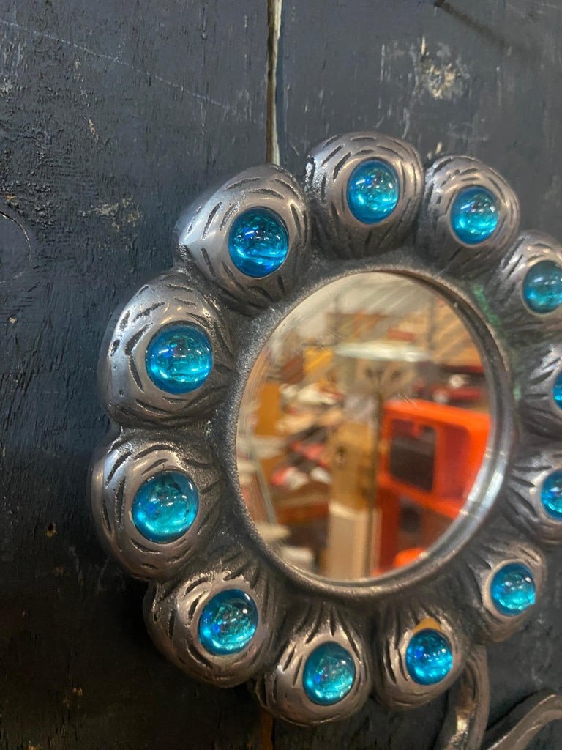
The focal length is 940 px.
### Say how far the circular mirror glass @ 363,428 is from the turquoise blue stone @ 165,506.
(a) 14 mm
(b) 58 mm
(c) 118 mm
(d) 28 mm
(b) 58 mm

### Using depth, how far is the inner rim of frame @ 482,479 from point 251,264?
(a) 89 mm
(b) 170 mm
(a) 89 mm

### For this image, determine the depth of point 251,264.
(a) 100 mm
(b) 221 mm
(c) 67 mm
(d) 148 mm
(b) 221 mm

### Which is at less depth: point 528,299 or the turquoise blue stone @ 165,506?
(a) the turquoise blue stone @ 165,506
(b) point 528,299
(a) the turquoise blue stone @ 165,506

### Range to the circular mirror glass?
(a) 124 mm
(b) 243 mm
(b) 243 mm

### For this image, determine the depth of point 24,248.
(a) 111 mm
(b) 55 mm
(c) 226 mm
(c) 226 mm

